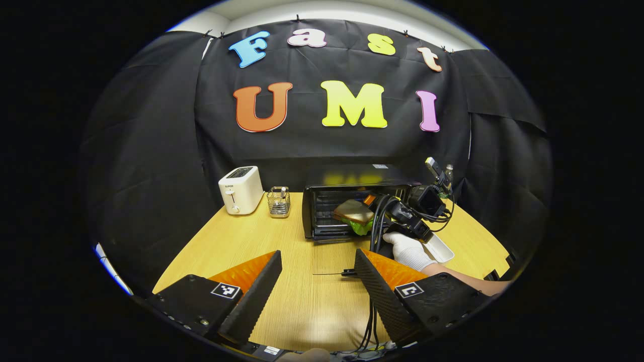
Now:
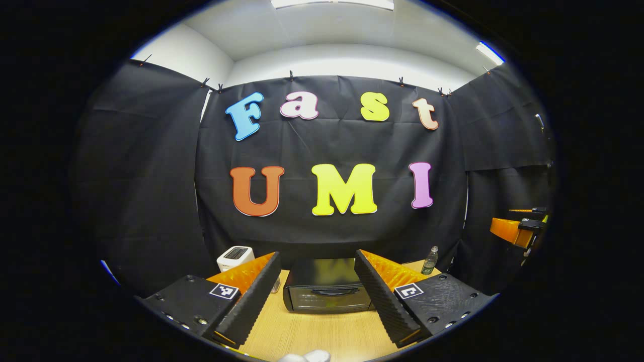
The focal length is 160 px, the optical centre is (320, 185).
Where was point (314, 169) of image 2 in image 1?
[323, 84]
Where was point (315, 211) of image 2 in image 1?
[325, 122]
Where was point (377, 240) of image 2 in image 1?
[389, 156]
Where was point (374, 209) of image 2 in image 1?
[384, 124]
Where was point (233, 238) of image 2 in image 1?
[235, 160]
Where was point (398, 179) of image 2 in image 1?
[406, 101]
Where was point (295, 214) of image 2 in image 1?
[303, 126]
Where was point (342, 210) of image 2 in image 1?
[353, 122]
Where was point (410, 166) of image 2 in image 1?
[417, 92]
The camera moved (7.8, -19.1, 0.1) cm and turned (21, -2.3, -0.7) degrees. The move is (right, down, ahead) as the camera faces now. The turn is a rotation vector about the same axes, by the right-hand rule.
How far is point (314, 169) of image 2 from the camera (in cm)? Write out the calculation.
Match in image 1: (323, 84)
Lens distortion: too large to triangulate
Estimated depth ≈ 76.8 cm
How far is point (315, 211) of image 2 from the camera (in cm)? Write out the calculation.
Match in image 1: (325, 122)
Lens distortion: too large to triangulate
Estimated depth ≈ 76.1 cm
